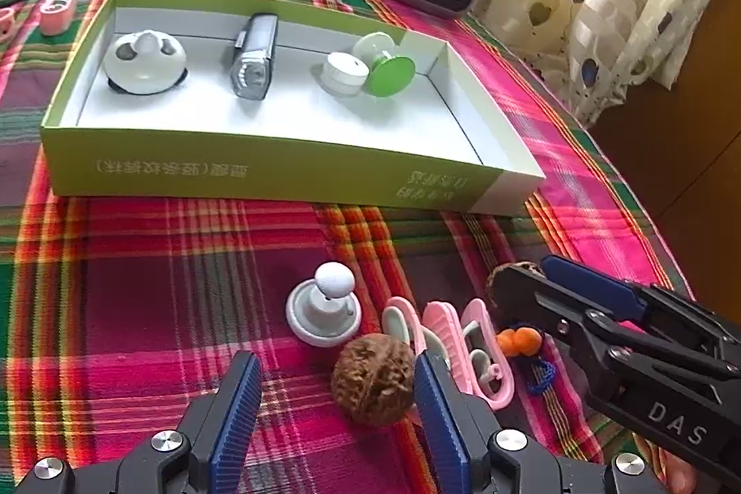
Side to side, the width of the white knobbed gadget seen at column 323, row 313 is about 25 millimeters.
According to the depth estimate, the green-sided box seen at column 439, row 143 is 249 millimeters from the camera.
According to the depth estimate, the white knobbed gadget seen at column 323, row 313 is 136 millimeters from the camera.
